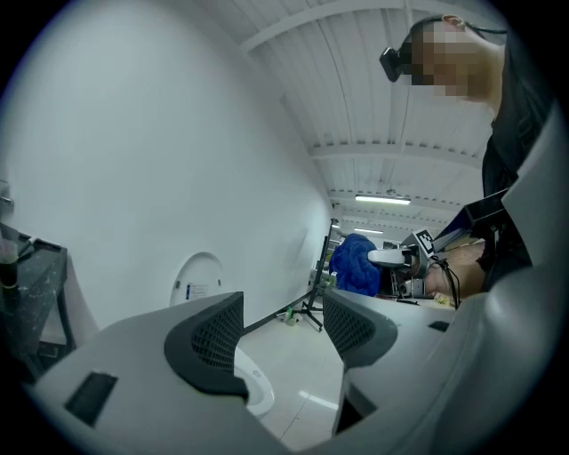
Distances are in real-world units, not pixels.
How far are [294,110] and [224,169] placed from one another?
1457 mm

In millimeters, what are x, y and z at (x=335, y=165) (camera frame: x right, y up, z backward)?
(1019, 1223, -2445)

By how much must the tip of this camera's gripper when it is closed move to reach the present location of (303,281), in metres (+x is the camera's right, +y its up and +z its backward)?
(0.383, -1.063, -2.507)

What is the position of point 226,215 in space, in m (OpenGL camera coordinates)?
(-0.398, 0.078, -0.874)

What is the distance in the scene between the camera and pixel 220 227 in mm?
840

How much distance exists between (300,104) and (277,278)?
2262mm

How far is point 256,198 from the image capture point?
1135 millimetres

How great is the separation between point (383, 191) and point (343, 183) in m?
0.999

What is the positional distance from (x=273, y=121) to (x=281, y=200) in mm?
869

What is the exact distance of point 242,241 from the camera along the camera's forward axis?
103.7 centimetres

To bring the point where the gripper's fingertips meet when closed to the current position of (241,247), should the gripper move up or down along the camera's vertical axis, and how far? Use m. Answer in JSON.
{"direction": "down", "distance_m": 0.111}

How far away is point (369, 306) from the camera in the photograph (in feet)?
0.197

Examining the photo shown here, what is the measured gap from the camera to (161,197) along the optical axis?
1.663ft

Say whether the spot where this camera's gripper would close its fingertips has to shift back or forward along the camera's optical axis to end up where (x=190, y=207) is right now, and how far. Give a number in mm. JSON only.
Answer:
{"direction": "forward", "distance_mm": 540}

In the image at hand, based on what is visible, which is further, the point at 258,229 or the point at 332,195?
the point at 332,195

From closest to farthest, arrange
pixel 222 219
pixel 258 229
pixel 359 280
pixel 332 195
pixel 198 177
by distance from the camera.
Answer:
pixel 359 280, pixel 198 177, pixel 222 219, pixel 258 229, pixel 332 195

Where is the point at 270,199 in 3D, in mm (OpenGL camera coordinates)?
(-138, 276, -1324)

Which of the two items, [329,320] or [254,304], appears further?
[254,304]

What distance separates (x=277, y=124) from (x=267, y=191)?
2.582ft

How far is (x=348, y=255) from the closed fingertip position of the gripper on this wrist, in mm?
184

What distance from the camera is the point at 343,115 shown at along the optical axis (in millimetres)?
1358

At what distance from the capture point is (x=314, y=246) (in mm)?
2877

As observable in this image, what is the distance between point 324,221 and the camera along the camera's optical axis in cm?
335.2

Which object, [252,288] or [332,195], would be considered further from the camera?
[332,195]

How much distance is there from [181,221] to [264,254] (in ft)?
2.802

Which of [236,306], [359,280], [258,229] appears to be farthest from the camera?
[258,229]

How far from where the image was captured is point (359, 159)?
2053mm
